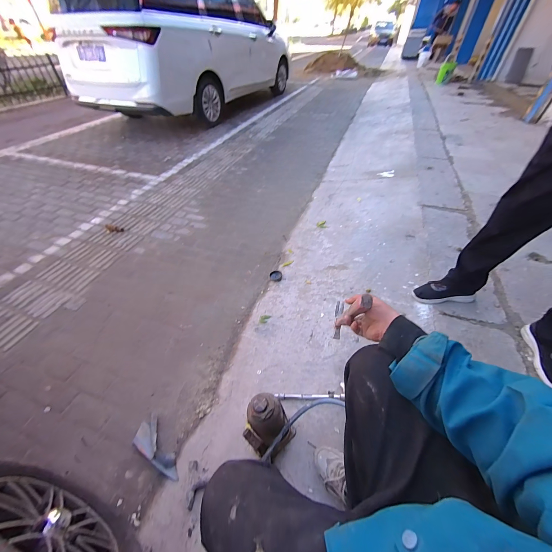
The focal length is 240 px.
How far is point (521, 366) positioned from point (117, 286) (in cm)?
193.3

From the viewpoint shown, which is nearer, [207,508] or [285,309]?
[207,508]

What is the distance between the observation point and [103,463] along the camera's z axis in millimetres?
890

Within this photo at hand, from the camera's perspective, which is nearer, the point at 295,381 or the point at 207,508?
the point at 207,508

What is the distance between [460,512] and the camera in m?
0.224

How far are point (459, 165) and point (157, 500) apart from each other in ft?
9.578

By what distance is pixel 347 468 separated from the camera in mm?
618

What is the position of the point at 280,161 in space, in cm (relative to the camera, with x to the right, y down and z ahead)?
(5.0, -127.5, 270.4)

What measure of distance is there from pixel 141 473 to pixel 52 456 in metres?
0.338

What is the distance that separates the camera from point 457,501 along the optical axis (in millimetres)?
234

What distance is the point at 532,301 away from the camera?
1087 millimetres

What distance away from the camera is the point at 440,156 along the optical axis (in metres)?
2.263

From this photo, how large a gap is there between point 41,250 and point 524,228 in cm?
264.5

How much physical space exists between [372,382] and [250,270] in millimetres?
1161

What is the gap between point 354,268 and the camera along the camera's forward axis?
1403mm

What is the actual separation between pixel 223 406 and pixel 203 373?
0.595ft

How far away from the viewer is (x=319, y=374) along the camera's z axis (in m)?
1.003

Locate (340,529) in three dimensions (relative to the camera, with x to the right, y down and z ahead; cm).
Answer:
(7.2, 28.0, 26.9)

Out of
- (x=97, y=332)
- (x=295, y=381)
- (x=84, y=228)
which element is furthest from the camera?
(x=84, y=228)

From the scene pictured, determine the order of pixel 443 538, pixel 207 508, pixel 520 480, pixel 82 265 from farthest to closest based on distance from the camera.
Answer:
pixel 82 265, pixel 207 508, pixel 520 480, pixel 443 538

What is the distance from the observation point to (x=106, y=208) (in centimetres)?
203.7

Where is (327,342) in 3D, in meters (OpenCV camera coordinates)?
(0.233, 0.301, 1.104)

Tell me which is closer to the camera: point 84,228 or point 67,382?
point 67,382
